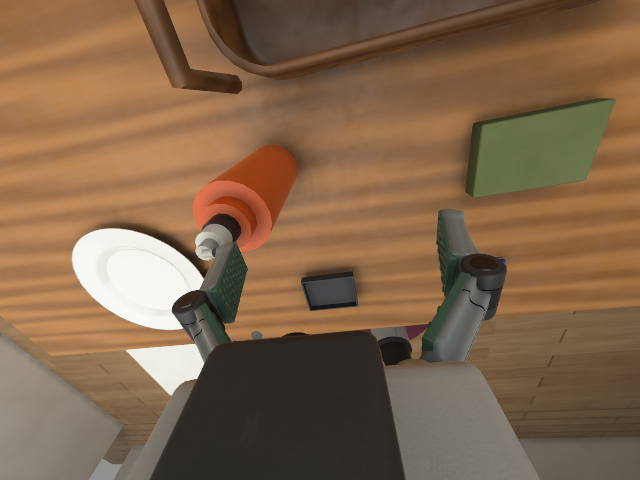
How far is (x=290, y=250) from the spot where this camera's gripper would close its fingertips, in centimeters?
27.6

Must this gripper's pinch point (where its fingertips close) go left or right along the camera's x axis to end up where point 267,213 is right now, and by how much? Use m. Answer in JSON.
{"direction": "left", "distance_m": 0.052}

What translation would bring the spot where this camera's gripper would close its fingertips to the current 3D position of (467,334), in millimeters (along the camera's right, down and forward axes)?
(43, 30, -78)

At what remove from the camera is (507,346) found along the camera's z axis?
5.442 ft

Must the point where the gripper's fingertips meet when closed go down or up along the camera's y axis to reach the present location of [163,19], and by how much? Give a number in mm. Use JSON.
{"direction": "up", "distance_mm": 122}

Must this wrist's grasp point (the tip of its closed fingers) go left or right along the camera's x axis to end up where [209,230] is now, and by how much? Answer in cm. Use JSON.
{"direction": "left", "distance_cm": 8.4}

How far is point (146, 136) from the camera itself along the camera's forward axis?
0.34m

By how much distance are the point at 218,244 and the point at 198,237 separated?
1.4cm

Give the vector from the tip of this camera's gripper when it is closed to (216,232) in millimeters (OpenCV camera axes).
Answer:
(-79, -7, 7)

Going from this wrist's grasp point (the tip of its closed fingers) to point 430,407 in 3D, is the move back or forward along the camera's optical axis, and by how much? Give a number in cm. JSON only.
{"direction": "back", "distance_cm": 11.1}

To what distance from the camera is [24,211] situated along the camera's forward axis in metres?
0.41

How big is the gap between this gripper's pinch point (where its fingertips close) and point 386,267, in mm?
303

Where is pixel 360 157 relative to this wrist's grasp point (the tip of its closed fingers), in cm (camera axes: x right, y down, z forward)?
(5.0, -11.9, 17.9)

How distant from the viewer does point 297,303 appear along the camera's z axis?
1.624 ft

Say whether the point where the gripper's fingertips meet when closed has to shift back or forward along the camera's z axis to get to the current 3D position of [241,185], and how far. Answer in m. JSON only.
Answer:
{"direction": "forward", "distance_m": 0.030}

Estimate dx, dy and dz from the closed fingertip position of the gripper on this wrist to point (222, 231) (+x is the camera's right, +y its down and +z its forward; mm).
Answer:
(-77, -8, 11)

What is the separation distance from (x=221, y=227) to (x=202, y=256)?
0.03 metres

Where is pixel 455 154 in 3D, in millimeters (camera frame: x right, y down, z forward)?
(187, -118, 328)

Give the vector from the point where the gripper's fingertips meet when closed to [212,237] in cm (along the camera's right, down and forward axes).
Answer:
(-8.2, -0.3, 0.7)

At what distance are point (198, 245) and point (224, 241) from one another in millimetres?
20
